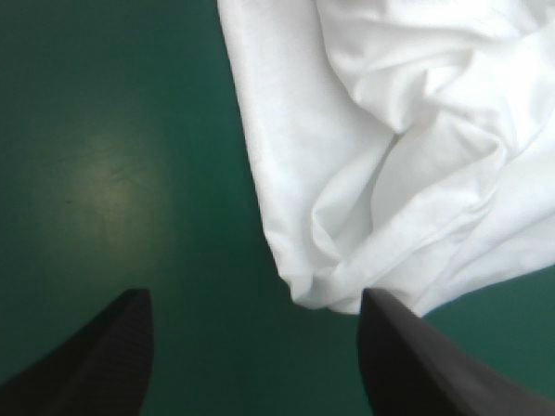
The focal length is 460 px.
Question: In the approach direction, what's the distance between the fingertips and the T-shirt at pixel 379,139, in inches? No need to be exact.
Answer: 3 in

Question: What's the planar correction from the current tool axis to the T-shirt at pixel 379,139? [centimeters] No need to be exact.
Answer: Right 5 cm / up 3 cm

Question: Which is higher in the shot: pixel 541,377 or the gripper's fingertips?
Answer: The gripper's fingertips

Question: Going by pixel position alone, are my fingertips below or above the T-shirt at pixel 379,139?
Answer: Below

